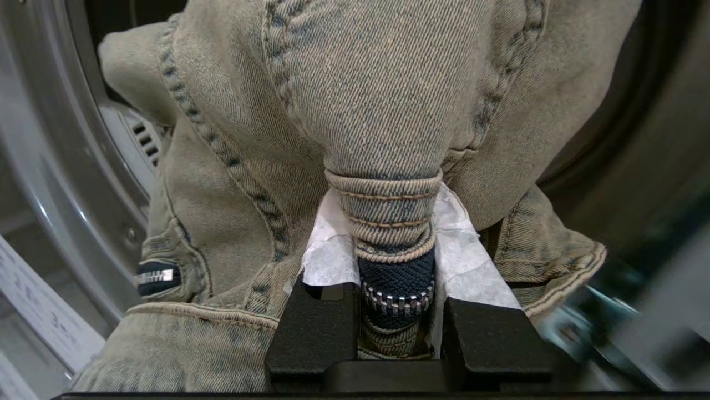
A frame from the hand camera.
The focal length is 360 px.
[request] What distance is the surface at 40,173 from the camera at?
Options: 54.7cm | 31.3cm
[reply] 31.3cm
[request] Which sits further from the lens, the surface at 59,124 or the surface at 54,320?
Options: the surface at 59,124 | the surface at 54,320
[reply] the surface at 54,320
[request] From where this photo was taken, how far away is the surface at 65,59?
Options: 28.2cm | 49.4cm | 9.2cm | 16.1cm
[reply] 28.2cm
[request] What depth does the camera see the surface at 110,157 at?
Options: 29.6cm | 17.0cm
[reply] 29.6cm
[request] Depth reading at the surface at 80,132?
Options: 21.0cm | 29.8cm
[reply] 29.8cm
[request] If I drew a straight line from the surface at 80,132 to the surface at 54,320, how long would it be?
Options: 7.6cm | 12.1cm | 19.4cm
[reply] 19.4cm
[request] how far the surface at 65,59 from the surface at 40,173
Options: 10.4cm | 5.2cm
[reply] 10.4cm
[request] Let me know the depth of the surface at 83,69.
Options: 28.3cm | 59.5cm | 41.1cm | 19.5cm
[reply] 28.3cm
